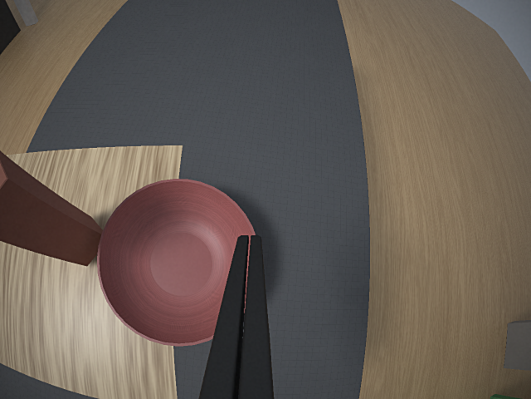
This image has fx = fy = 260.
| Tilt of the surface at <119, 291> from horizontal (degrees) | 53 |
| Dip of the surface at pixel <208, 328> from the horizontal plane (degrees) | 57 |
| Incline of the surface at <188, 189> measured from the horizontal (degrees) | 59 |
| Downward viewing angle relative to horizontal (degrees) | 69 |
